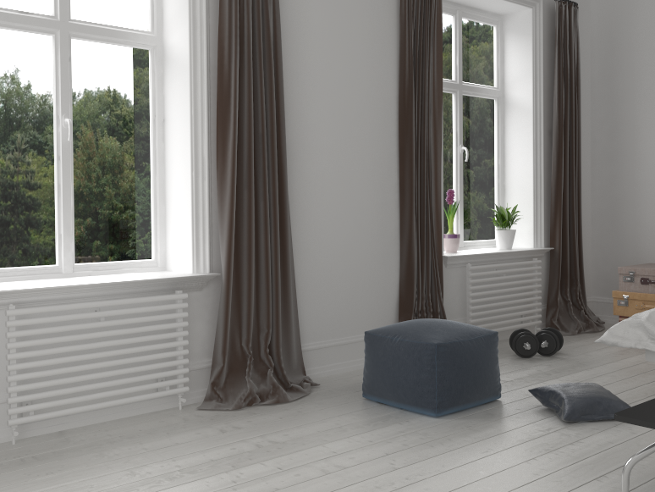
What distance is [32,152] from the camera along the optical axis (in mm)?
3759

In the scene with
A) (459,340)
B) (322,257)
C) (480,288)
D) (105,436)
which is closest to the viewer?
(105,436)

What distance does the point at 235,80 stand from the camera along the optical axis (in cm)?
393

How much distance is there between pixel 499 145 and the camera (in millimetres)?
6222

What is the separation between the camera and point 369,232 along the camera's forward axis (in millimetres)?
4812

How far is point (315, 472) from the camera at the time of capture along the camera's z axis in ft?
9.60

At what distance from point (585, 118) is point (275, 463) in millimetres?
4659

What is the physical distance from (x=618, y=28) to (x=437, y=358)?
4.07 m

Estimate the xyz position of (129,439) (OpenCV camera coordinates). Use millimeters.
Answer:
(-877, 859, 3371)

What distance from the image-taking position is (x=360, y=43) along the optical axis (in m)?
4.71

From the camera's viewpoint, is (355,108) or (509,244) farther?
(509,244)

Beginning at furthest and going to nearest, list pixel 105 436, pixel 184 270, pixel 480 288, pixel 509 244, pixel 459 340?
pixel 509 244, pixel 480 288, pixel 184 270, pixel 459 340, pixel 105 436

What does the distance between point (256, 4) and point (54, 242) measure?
1.65 m

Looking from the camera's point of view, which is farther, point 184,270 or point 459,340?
point 184,270

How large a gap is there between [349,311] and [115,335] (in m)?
1.55

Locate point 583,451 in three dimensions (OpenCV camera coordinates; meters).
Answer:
(1.06, 0.85, 3.13)

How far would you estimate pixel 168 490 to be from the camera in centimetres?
276

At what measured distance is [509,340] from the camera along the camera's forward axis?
569cm

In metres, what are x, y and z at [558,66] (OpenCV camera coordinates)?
(1.88, -1.46, 6.03)

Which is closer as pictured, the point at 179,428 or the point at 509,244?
the point at 179,428

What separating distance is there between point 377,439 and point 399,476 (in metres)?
0.46

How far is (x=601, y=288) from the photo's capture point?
257 inches

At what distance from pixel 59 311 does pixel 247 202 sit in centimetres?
111
